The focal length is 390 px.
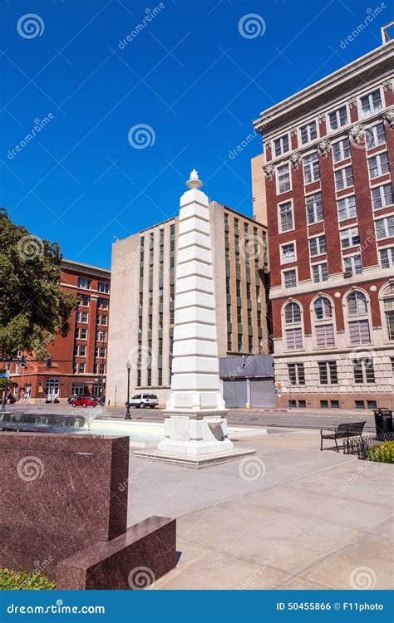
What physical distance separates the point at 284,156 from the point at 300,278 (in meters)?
15.4

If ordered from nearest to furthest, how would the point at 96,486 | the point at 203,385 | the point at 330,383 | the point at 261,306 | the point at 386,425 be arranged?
the point at 96,486
the point at 203,385
the point at 386,425
the point at 330,383
the point at 261,306

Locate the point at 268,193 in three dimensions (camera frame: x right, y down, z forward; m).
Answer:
(8.90, -14.83, 49.09)

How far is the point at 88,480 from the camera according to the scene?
12.6ft

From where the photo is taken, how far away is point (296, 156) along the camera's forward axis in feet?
151

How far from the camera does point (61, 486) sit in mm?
3975

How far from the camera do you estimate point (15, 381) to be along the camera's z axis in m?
74.2

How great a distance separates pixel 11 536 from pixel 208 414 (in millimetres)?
7510

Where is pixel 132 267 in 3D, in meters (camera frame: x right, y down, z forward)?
(-10.81, -7.46, 65.81)

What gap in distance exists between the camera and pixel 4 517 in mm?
4207

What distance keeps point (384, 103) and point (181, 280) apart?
38078 millimetres

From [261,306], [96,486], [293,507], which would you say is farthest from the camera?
[261,306]

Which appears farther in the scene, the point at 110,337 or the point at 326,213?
the point at 110,337

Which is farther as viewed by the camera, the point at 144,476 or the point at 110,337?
the point at 110,337

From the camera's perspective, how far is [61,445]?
13.3ft

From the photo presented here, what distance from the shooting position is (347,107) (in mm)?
41812

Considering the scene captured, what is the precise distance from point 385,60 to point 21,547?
48.2 m

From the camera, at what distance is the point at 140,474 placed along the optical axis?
928 cm

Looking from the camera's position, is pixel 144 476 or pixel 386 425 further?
pixel 386 425

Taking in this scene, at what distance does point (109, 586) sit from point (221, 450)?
325 inches

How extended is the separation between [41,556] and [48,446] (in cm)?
108

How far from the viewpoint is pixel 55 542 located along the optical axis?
3.93 meters

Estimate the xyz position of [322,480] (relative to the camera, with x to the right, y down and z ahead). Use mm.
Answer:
(2699, 3626, 8406)
